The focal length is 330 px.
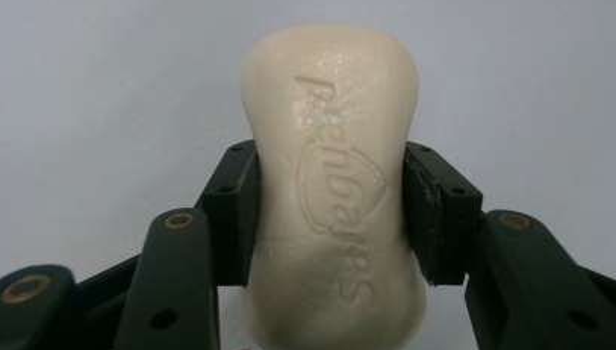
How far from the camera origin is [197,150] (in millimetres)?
137

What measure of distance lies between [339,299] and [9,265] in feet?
0.43

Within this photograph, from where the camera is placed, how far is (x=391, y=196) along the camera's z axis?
92 millimetres

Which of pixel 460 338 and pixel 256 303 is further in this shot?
pixel 460 338

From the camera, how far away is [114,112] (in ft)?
0.45

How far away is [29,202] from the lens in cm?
13.2

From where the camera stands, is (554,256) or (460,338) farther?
(460,338)

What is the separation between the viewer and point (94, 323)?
0.06 metres

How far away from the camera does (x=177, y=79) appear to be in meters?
0.14

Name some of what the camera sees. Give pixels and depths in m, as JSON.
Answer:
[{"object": "soap bar", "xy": [330, 191], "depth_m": 0.088}]

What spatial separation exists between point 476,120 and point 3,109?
7.92 inches

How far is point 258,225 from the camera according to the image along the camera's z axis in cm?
9.5

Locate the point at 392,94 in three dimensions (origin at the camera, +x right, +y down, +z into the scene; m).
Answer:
(0.024, -0.022, 0.091)

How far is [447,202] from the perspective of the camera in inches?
2.95

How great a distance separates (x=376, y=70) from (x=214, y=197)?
0.06 meters

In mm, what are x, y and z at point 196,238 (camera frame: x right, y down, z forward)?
(-23, 13, 69)

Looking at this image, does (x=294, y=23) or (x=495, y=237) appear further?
(x=294, y=23)

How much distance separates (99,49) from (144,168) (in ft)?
0.19
